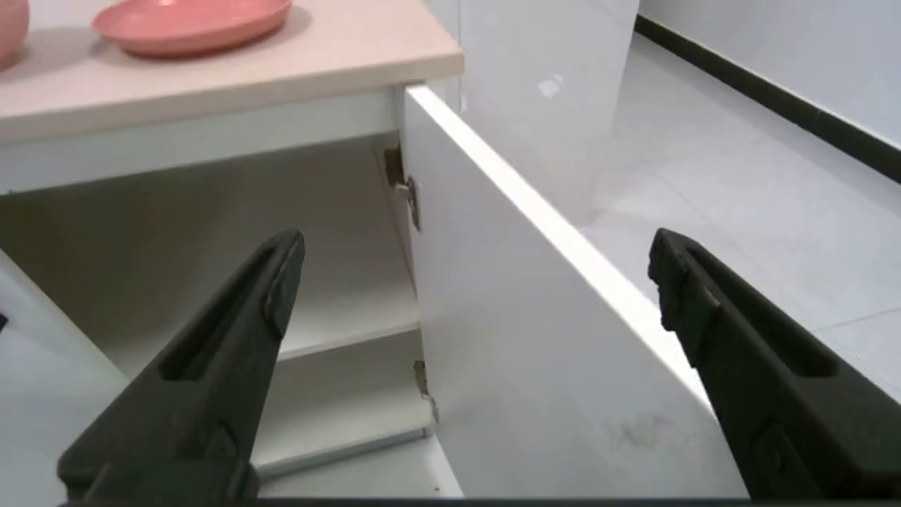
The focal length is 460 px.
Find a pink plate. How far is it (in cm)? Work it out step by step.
Position in the image: (207, 35)
Opposite edges: (95, 28), (276, 28)
Size in pixels = 276 − 95 = 181 px
Real size ≈ 14.5 cm
Distance from the camera = focal length × real size ÷ size in pixels = 460 × 14.5 ÷ 181 = 36.9 cm
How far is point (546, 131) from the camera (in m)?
1.13
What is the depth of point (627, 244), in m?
1.21
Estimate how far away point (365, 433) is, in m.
0.78
